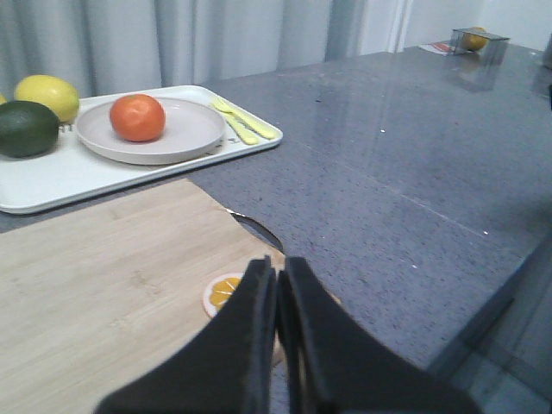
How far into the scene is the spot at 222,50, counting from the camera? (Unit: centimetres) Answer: 88.2 centimetres
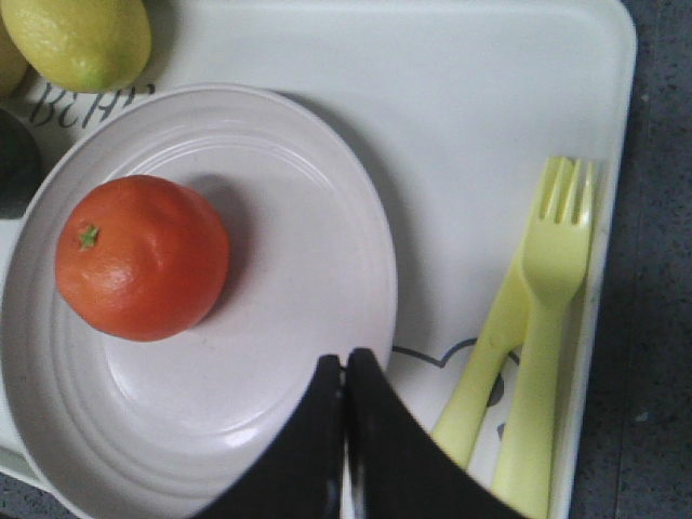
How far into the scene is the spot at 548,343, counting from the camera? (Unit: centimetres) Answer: 19.9 centimetres
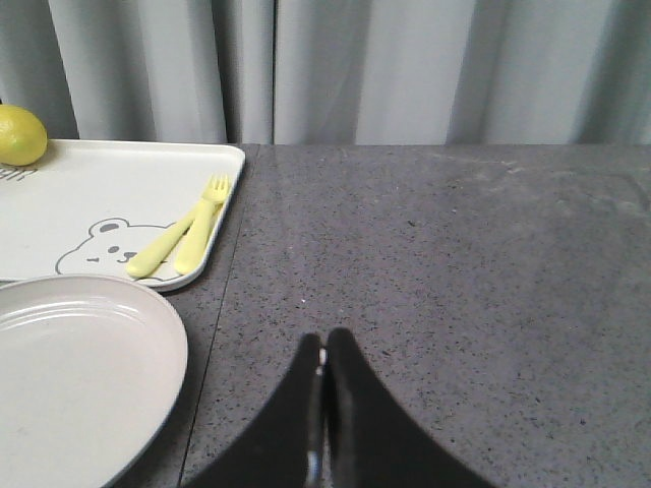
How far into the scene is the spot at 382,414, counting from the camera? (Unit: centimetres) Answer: 7.8 centimetres
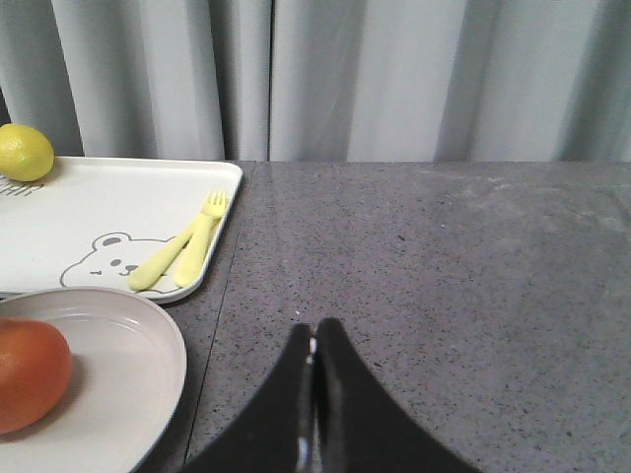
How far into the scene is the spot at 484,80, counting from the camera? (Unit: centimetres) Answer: 64.9 centimetres
